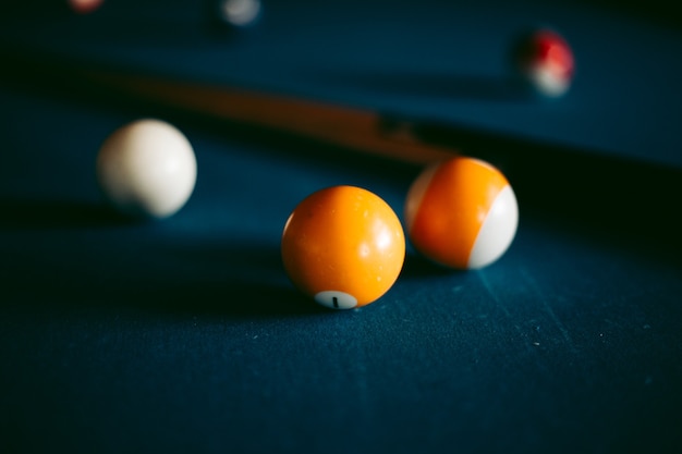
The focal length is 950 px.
Between the billiard ball near (343, 247) and the white cue ball near (147, 169), the object deeper in the scene is the white cue ball.
The width of the white cue ball near (147, 169) is 55 mm.
The billiard ball near (343, 247) is approximately 58 mm in width.
From the white cue ball near (147, 169) to the billiard ball near (343, 247) it is 140 mm.
